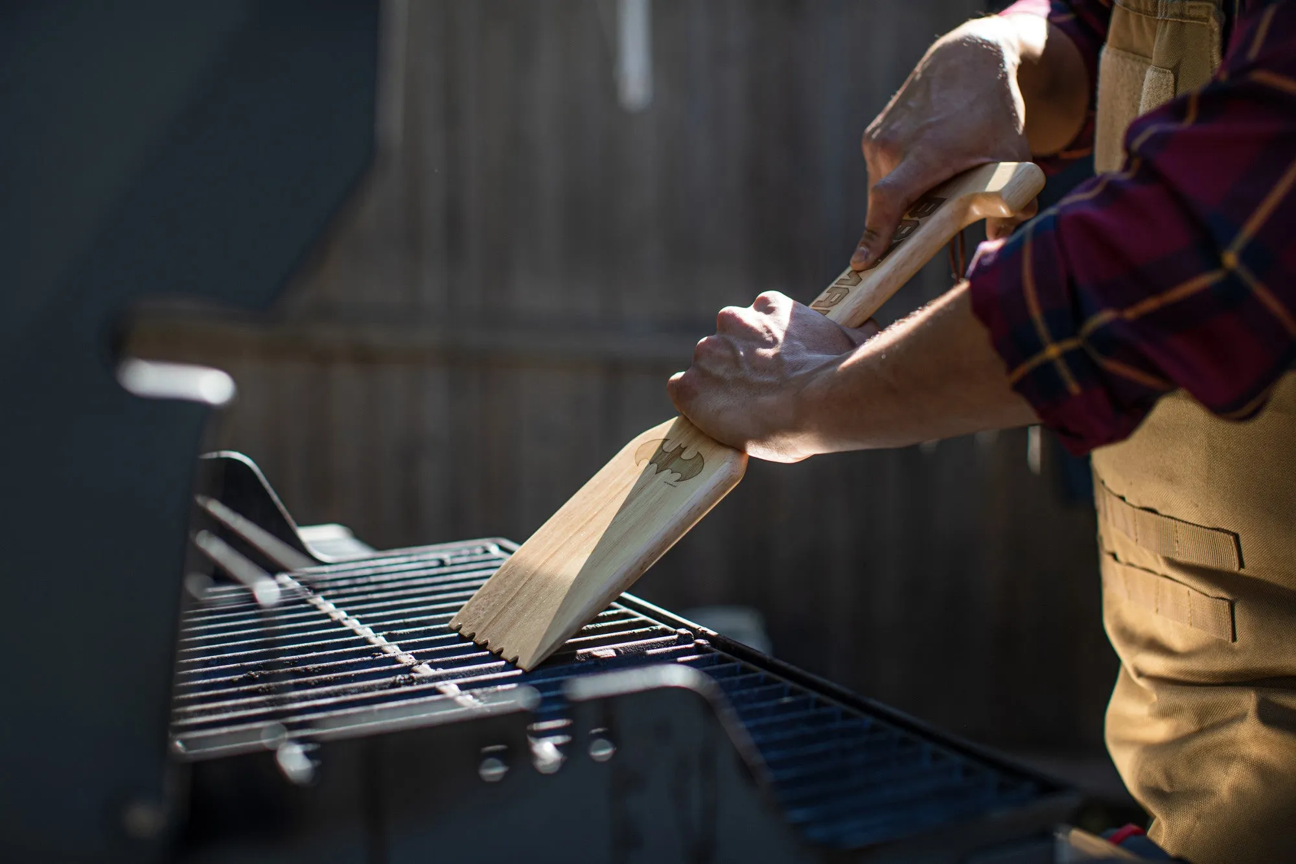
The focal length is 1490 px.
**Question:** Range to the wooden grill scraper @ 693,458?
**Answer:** 831 mm

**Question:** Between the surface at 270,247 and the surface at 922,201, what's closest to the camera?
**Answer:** The surface at 270,247

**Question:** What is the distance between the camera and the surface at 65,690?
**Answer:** 489 mm

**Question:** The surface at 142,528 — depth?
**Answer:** 493 mm

